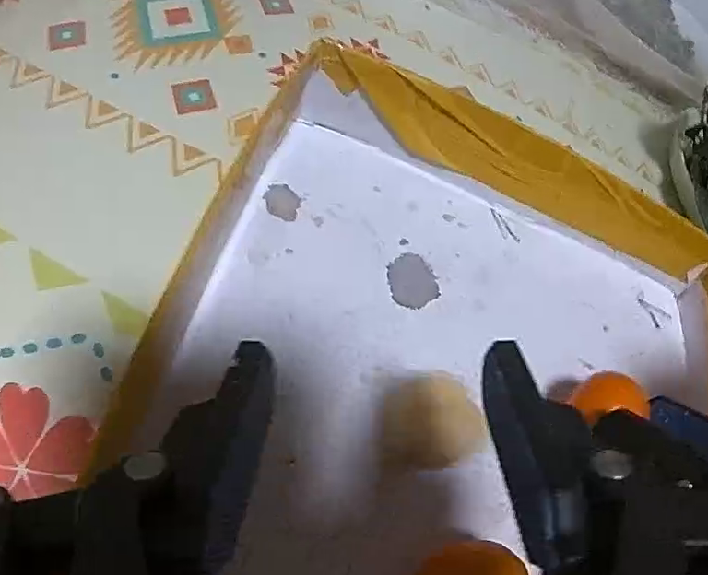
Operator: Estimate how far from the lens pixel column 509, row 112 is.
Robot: Looks like 11.7 inches.
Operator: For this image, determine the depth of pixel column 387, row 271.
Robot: Roughly 8.5 inches.
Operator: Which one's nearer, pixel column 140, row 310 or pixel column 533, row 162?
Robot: It's pixel column 140, row 310.
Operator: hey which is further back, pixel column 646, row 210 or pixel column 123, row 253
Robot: It's pixel column 646, row 210.
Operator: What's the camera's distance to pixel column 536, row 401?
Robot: It's about 3.8 inches away.
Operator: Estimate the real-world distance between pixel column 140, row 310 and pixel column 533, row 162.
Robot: Around 6.7 inches.
